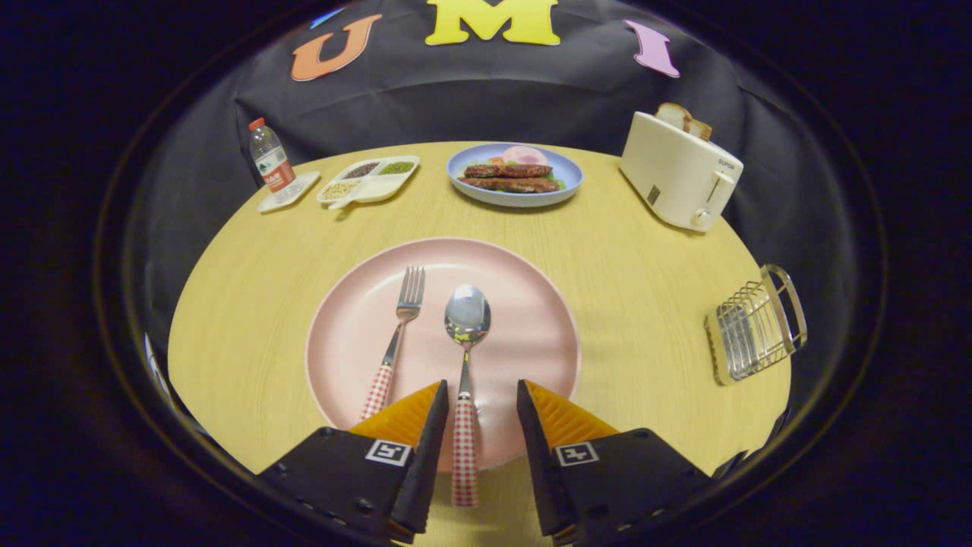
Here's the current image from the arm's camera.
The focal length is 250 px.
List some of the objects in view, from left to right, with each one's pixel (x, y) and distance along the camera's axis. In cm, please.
1. white small tray: [373, 187]; 31.4 cm
2. silver fork: [408, 308]; 19.5 cm
3. grilled sausage: [512, 184]; 28.5 cm
4. grilled sausage: [525, 171]; 29.9 cm
5. pink plate: [533, 335]; 18.3 cm
6. blue plate: [564, 169]; 36.1 cm

